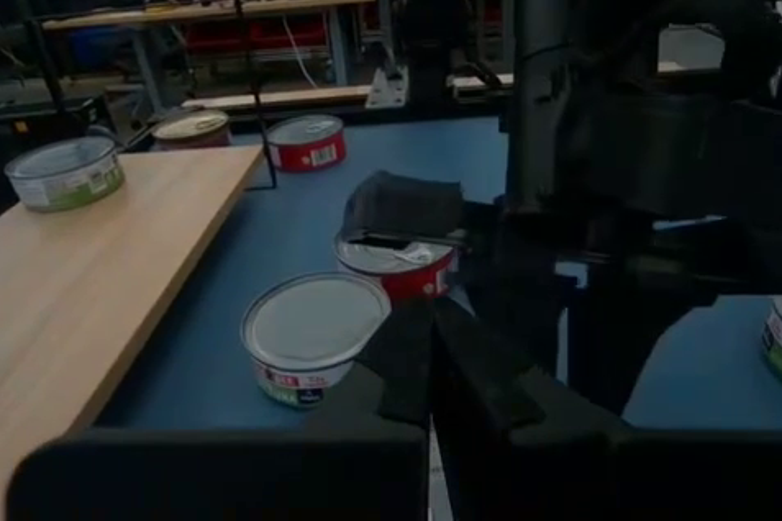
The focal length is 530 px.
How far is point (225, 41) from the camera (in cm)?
333.9
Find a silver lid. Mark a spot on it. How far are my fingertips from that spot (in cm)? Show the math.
Where the fingertips would meet: at (433, 323), depth ≈ 11.0 cm
Silver lid: at (309, 128), depth ≈ 58.0 cm
Ahead = object depth − fingertip depth = 58.0 − 11.0 = 47.0 cm
Right of the fingertips ≈ -9.2 cm
Down from the fingertips ≈ -13.1 cm
Straight-line distance = √(ahead² + right² + down²) = √(47.0² + (-9.2)² + (-13.1)²) = 49.7 cm
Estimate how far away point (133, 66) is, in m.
3.353
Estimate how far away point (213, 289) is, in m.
0.388
